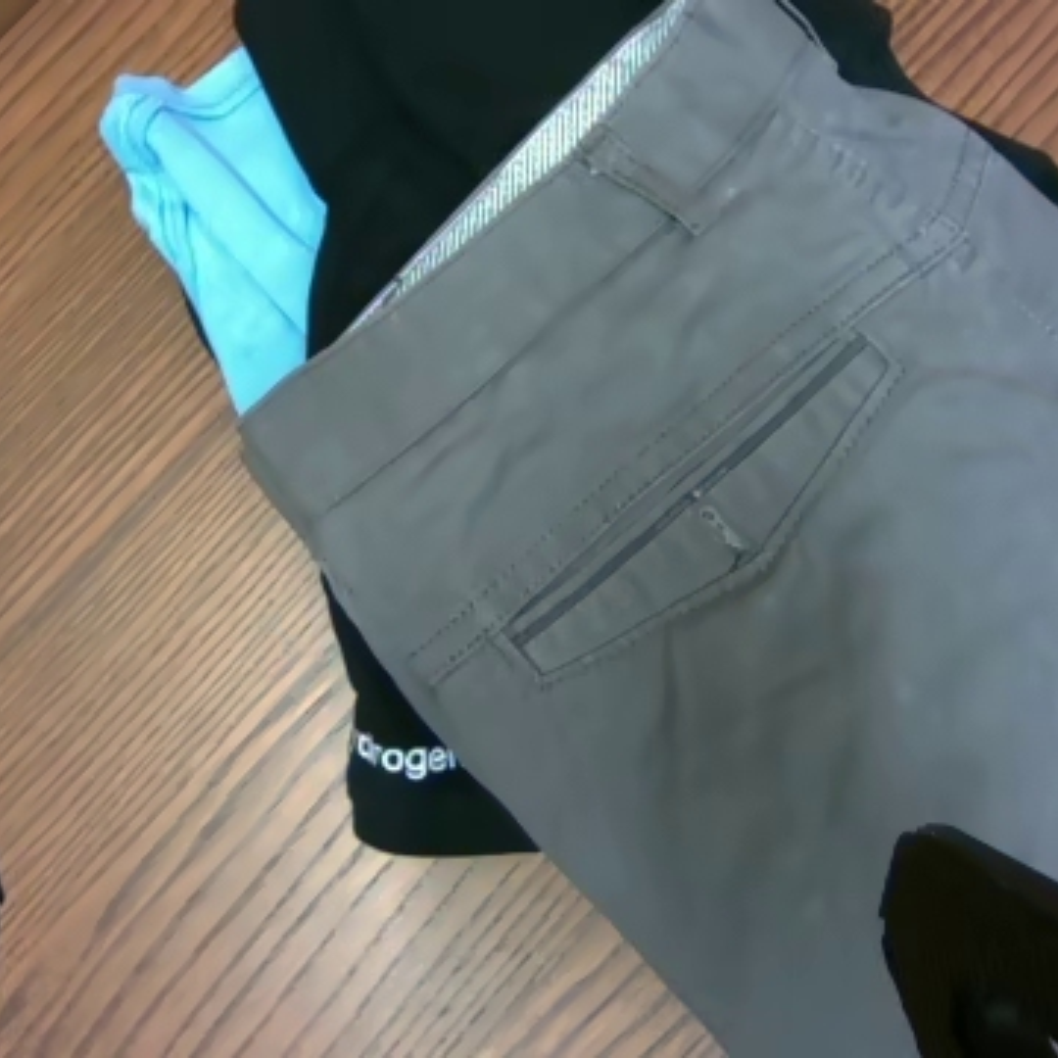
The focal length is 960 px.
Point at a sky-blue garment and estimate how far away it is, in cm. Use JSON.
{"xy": [213, 218], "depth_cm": 32.0}
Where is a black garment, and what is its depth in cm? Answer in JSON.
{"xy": [448, 780], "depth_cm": 28.3}
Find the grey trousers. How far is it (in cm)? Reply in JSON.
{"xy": [889, 530], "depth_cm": 25.1}
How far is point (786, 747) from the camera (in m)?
0.252
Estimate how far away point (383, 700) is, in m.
0.286
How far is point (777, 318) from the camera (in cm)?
26.6
